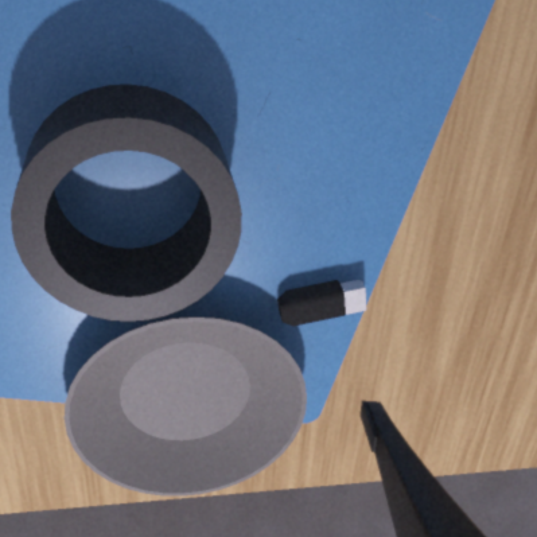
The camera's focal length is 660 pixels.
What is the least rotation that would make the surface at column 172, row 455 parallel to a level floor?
30°
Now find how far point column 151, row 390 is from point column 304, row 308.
11.2 cm
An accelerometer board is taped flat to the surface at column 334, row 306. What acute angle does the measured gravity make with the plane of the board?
90°
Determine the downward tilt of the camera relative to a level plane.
56°
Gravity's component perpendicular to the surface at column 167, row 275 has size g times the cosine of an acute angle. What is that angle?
90°
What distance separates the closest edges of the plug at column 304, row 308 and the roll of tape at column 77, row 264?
5.9 cm
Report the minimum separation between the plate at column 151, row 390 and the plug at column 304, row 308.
1.3 cm
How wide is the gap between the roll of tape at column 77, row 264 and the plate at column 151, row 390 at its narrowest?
2.1 cm
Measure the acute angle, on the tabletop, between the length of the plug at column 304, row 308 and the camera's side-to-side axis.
7°
